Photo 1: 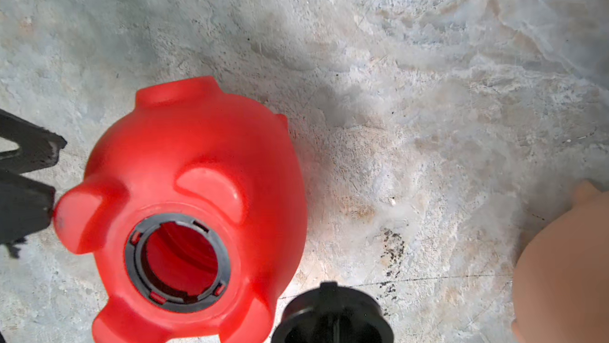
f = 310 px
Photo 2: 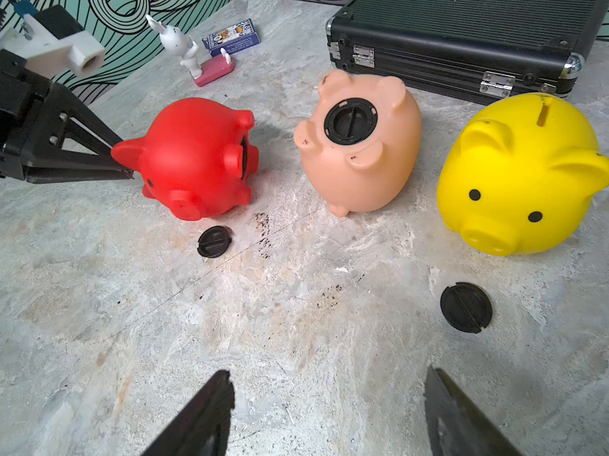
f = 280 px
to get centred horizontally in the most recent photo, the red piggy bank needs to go right.
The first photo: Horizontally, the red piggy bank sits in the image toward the left.
